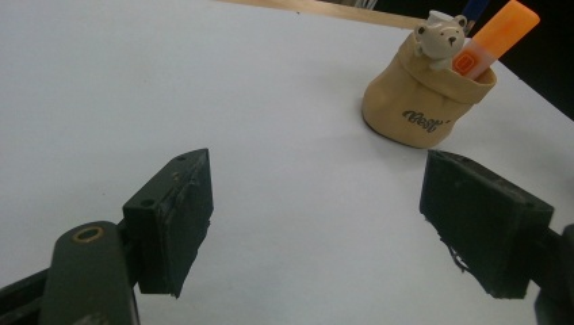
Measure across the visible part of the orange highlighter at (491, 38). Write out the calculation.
Real size ≈ 2.7 cm
Opposite edges: (481, 28), (505, 52)
Size in the image = √((505 - 481)² + (52 - 28)²) = 34 px
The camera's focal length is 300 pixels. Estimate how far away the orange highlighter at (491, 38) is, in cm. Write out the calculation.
Depth = focal length × real size / size in the image = 300 × 2.7 / 34 = 23.8 cm
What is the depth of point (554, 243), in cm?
6.4
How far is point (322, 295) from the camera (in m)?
0.16
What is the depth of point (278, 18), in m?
0.36
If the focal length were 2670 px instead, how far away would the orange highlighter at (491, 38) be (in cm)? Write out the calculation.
Depth = focal length × real size / size in the image = 2670 × 2.7 / 34 = 212.0 cm
